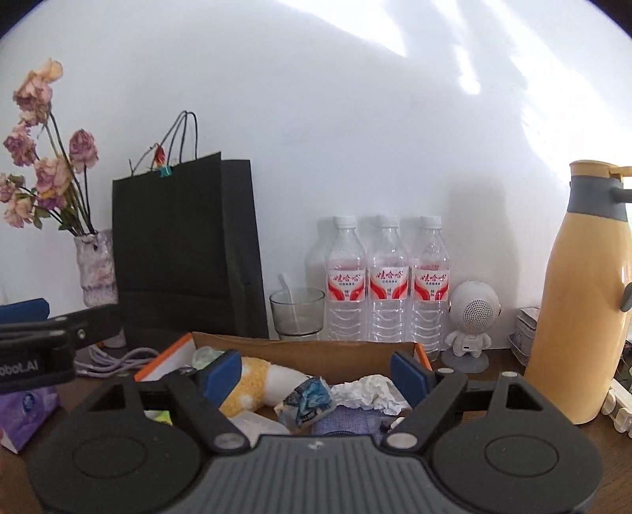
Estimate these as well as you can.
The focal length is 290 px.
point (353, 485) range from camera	1.7in
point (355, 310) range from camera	16.7in
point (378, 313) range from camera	16.3in
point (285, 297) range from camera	18.4in
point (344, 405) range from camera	12.4in
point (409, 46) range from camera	13.4in
